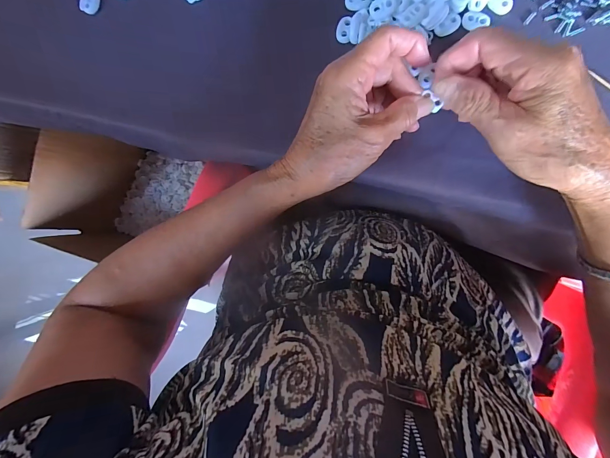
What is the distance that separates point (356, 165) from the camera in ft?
0.70

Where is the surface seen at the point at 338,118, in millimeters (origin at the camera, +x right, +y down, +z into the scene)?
(22, -74, 204)

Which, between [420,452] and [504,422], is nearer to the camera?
[420,452]

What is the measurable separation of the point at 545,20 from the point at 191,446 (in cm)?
39.6

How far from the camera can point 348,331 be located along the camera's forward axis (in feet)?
0.70

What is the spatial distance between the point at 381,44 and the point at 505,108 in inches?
3.47

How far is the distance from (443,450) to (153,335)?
24.2cm

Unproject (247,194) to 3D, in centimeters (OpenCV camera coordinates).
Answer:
(-4.2, -2.6, 22.9)

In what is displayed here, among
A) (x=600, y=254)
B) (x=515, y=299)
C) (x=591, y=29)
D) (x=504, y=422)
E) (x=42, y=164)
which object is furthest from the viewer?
(x=42, y=164)

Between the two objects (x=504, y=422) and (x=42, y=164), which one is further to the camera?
(x=42, y=164)

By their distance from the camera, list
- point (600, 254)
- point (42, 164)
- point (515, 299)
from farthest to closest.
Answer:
point (42, 164)
point (515, 299)
point (600, 254)

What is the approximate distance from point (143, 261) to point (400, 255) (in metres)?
0.21

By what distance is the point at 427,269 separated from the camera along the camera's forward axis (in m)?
0.27

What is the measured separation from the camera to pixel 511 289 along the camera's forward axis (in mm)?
344

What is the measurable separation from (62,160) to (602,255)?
0.84 meters

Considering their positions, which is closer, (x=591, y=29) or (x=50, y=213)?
(x=591, y=29)

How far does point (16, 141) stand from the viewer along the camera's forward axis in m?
0.71

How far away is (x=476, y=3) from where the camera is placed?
25.3cm

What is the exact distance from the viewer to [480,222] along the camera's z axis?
0.32 m

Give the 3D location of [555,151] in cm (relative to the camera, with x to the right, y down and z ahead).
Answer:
(14.8, -4.6, 17.9)

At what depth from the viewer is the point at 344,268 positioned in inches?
10.42

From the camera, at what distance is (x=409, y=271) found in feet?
0.86
